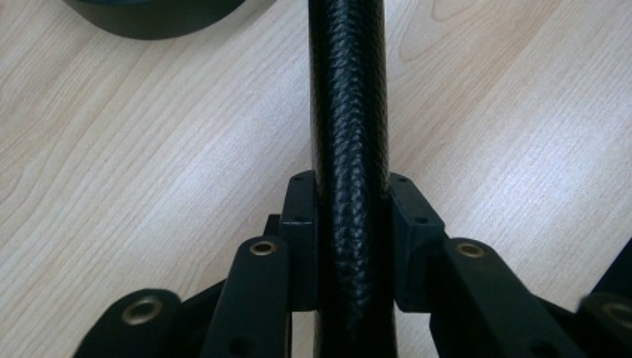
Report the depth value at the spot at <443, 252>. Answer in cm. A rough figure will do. 7 cm or so.
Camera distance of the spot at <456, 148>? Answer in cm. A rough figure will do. Estimated at 17 cm.
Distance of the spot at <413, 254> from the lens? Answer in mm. The depth is 76 mm.
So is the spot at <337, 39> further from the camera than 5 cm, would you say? Yep.
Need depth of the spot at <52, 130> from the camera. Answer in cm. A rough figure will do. About 19 cm from the camera.
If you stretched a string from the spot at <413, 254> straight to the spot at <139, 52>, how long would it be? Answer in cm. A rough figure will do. My estimate is 19 cm.
